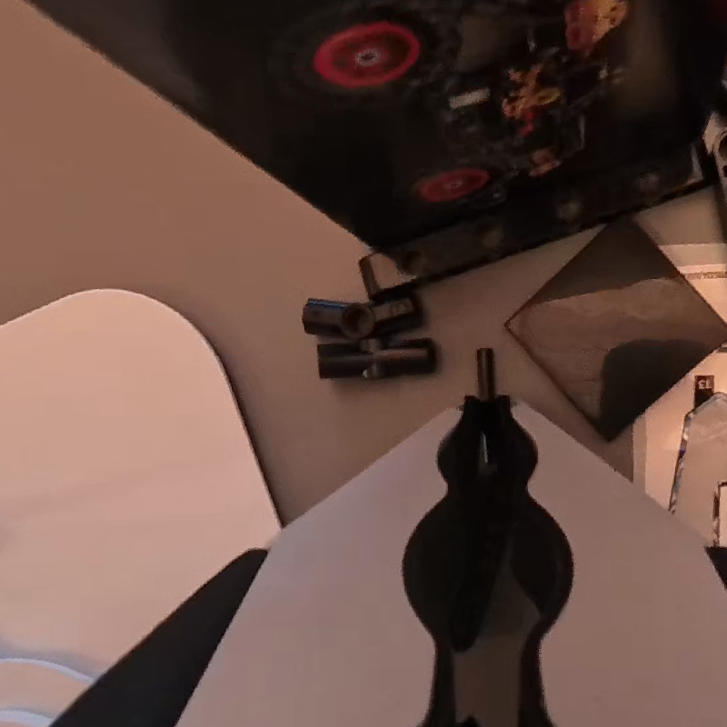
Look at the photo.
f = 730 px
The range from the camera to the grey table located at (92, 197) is 19cm.
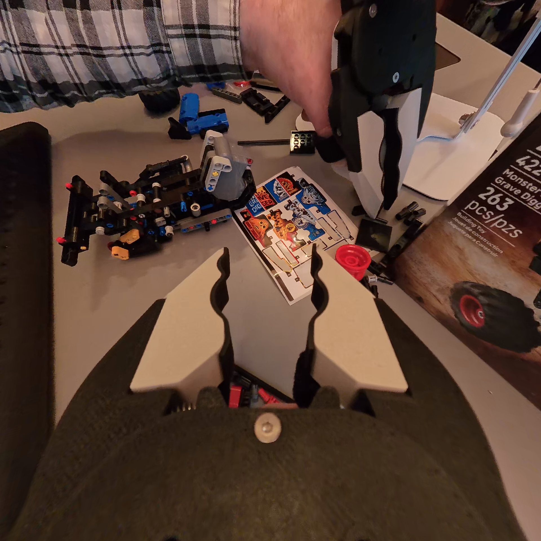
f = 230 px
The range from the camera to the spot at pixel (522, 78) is 32cm.
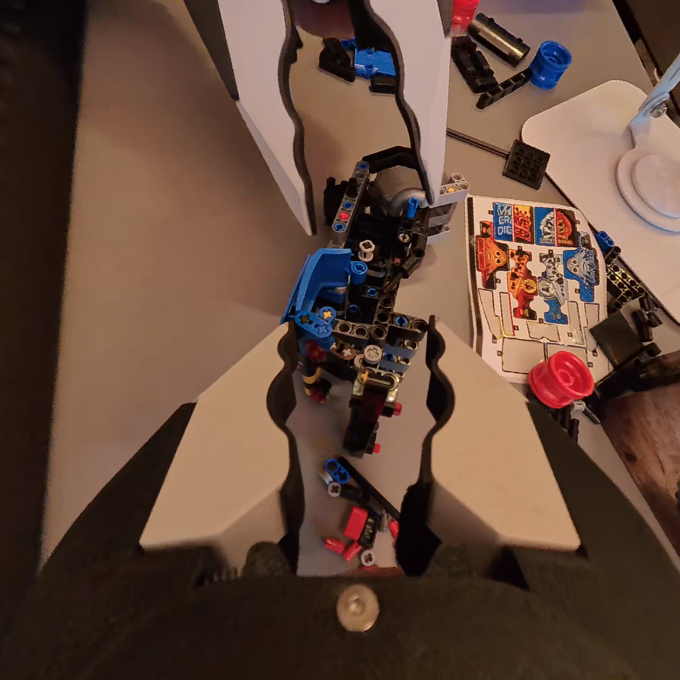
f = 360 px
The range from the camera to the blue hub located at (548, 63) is 31cm.
